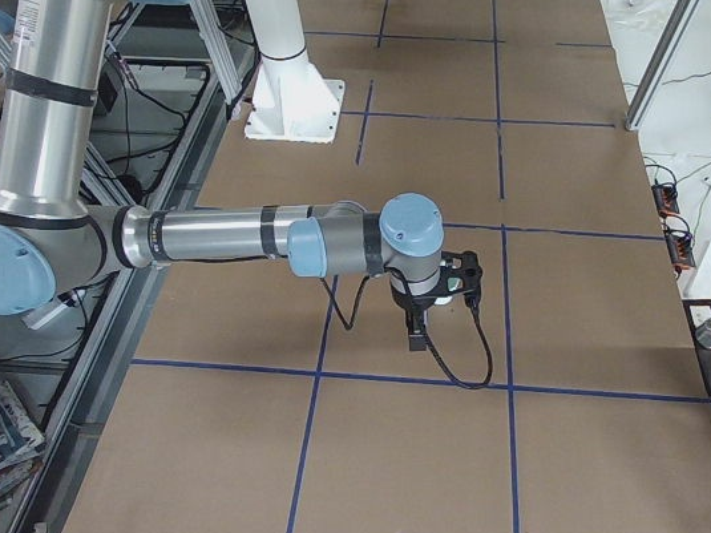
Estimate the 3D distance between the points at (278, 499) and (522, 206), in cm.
86.0
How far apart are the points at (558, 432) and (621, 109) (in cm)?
99.2
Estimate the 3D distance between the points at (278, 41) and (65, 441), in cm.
158.1
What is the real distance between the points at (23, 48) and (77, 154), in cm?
12.3
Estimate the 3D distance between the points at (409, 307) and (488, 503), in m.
0.430
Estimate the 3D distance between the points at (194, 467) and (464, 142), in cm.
102.2
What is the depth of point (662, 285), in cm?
114.5
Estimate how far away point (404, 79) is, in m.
1.579
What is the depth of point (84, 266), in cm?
64.8
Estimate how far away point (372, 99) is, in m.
1.520
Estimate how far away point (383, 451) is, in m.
0.937
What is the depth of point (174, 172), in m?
2.323
